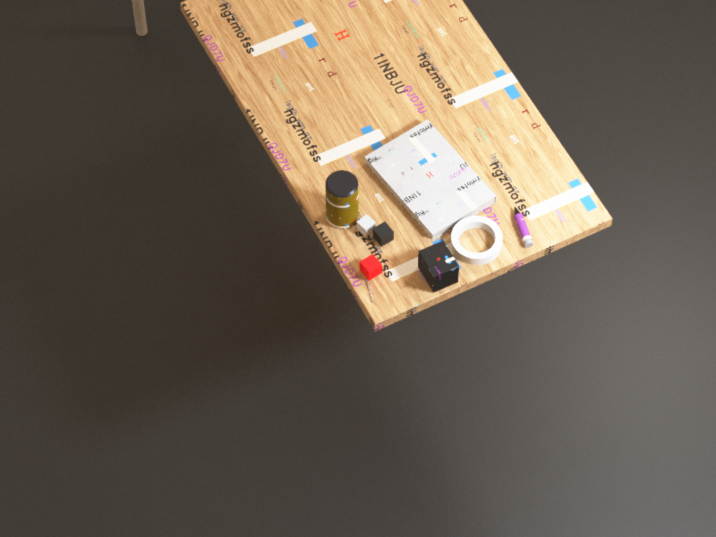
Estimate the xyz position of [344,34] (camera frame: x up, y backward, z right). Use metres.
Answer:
(0.503, -5.048, -0.030)

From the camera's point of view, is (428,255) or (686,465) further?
(686,465)

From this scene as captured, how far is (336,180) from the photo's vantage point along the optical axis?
4.699 m

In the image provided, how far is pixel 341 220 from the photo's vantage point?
4754 mm

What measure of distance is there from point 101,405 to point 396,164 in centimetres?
95.5

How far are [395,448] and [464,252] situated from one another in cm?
68.2

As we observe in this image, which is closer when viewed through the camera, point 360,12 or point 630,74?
point 360,12

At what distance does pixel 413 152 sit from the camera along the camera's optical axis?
15.931 feet

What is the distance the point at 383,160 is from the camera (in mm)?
4845

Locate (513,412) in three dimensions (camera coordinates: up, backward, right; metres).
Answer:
(-0.323, -5.281, 0.349)

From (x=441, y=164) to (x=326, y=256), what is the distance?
731 mm

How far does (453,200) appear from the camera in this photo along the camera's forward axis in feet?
15.725

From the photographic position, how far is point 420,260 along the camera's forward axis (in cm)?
469.8

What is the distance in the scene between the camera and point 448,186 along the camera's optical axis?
4.810 meters

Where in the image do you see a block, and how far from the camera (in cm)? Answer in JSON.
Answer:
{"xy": [383, 234], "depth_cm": 474.0}

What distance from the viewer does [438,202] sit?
479.0cm

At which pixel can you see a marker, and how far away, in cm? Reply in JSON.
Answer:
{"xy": [523, 228], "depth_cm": 476.0}

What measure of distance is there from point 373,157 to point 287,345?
2.267 ft
